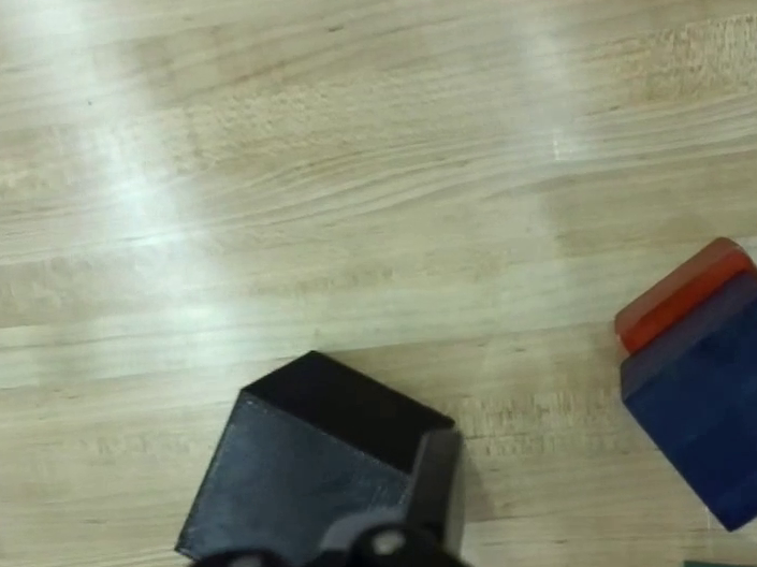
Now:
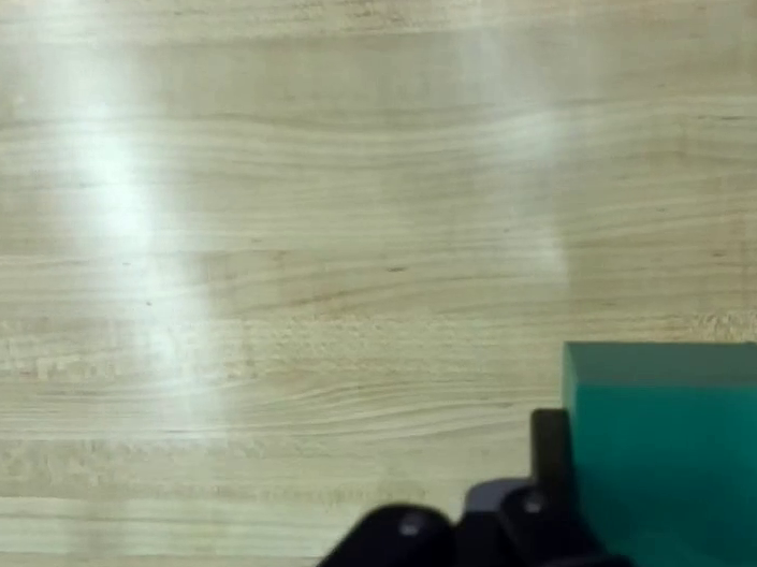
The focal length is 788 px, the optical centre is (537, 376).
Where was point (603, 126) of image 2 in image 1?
out of view
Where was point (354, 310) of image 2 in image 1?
[297, 81]
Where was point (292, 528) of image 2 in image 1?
[261, 329]
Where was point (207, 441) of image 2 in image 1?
[166, 245]
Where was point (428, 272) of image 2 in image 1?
[367, 27]
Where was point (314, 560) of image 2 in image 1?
[286, 360]
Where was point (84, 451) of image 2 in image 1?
[45, 272]
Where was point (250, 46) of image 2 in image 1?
out of view
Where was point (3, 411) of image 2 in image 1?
out of view
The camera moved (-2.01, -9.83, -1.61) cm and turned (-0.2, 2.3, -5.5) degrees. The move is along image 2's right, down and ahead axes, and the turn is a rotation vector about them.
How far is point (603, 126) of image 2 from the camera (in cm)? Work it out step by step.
Match in image 1: out of view, so can't triangulate
Depth by eye ≈ 29.6 cm
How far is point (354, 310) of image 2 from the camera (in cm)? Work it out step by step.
Match in image 1: (297, 81)
Lens distortion: small
Corrected for the turn = (297, 81) rotated by (0.2, -2.3, 5.5) degrees = (292, 51)
Shift in y = 51 - 310 = -259 px
Pixels from centre = 51 - 376 = -325 px
Depth = (focal length · move down - pixels from centre · move ahead) / shift = (788 · (-9.83) - (-325) · (-1.61)) / (-259) = (-7746.04 - 523.25) / (-259) = -8269.29 / (-259) = 31.9 cm
